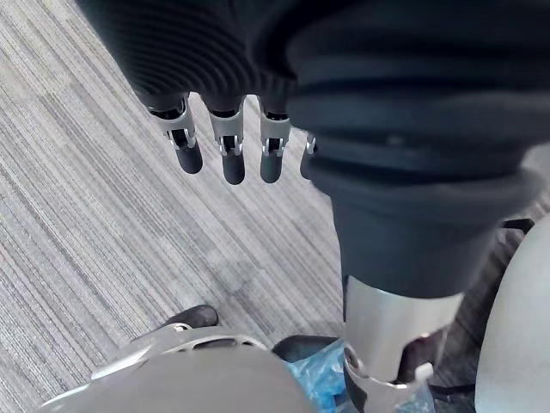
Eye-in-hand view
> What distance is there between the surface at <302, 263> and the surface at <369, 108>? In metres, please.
0.596 m.
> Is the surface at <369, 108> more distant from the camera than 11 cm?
No.
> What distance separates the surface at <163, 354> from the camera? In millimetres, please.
160 mm.
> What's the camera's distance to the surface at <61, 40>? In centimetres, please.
59.7 cm.
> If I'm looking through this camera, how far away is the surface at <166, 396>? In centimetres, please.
12.0 cm.
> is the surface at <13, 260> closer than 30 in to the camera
Yes.
